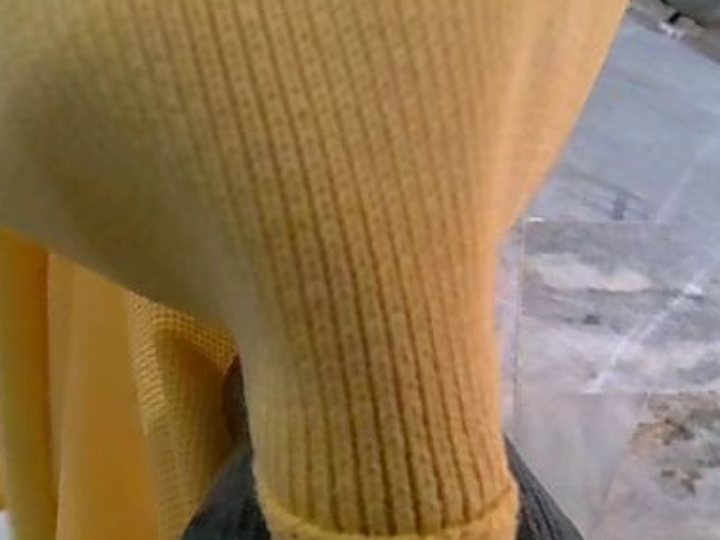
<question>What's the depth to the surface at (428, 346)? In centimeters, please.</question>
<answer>Approx. 5.6 cm.</answer>
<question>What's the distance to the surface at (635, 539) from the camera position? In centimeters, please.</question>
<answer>Approx. 91.3 cm.</answer>
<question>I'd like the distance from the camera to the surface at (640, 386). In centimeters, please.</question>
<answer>Approx. 106.2 cm.</answer>
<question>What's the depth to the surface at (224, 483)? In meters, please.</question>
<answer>Approx. 0.072 m.</answer>
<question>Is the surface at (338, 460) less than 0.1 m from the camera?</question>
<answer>Yes.</answer>
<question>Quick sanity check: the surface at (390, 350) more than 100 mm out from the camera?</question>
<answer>No.</answer>
